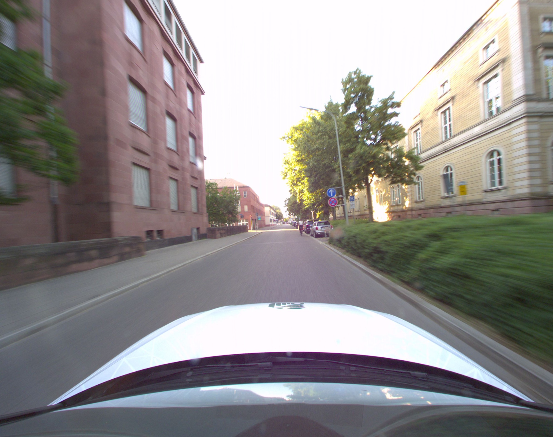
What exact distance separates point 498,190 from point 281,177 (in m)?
28.3

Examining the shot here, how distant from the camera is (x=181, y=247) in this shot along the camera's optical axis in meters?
14.2

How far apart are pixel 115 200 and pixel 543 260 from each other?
520 inches

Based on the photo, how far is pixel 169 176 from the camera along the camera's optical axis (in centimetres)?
1533

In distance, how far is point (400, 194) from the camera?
34.5m

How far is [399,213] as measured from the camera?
1362 inches

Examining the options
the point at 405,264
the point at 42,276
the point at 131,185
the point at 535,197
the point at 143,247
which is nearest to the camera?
the point at 405,264

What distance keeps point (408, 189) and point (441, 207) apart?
7.05 m

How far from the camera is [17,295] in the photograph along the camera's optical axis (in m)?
5.05

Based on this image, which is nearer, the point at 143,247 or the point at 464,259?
the point at 464,259

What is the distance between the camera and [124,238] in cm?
949

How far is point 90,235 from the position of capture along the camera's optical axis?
32.5 feet

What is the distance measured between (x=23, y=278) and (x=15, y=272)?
0.79ft

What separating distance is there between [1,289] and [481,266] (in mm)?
9896

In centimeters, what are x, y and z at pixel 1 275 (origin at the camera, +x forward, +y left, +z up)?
(534, 652, -135)

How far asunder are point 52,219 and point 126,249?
127 inches

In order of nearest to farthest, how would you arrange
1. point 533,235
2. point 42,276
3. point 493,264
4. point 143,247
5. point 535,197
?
point 493,264, point 533,235, point 42,276, point 143,247, point 535,197

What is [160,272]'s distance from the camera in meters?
7.27

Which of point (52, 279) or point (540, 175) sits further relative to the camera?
point (540, 175)

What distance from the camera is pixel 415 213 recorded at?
97.1 ft

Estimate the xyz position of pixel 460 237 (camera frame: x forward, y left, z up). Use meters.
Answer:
(4.13, -3.64, -0.38)

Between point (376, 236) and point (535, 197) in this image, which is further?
point (535, 197)

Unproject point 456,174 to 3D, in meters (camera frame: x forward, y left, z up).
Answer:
(22.26, -19.12, 4.60)
